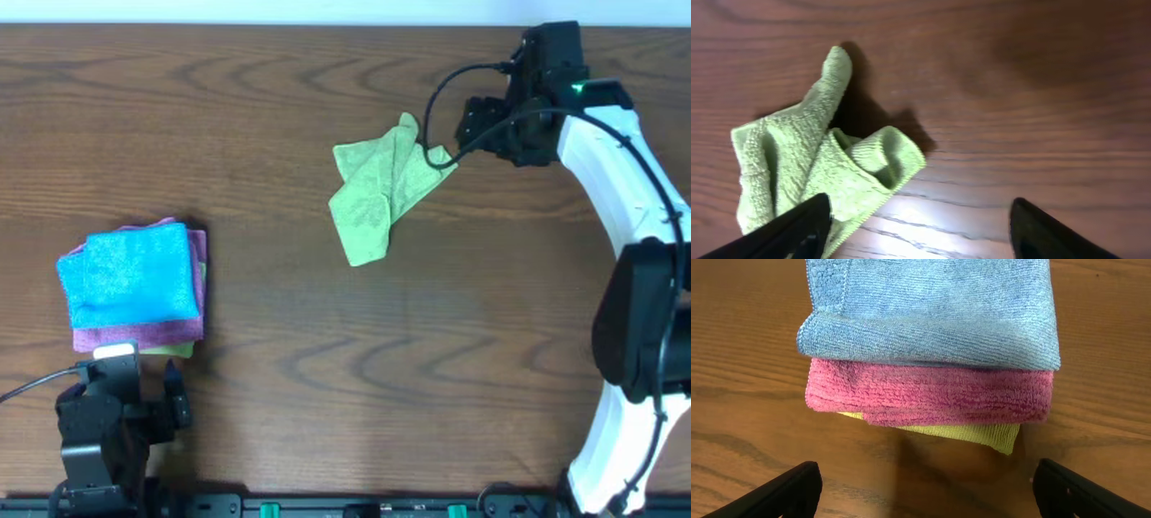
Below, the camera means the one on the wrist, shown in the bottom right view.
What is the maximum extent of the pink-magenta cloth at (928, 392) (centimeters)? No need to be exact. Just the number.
15
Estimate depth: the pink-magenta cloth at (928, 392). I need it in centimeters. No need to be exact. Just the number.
14
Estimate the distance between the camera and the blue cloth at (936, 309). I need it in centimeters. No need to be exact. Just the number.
14
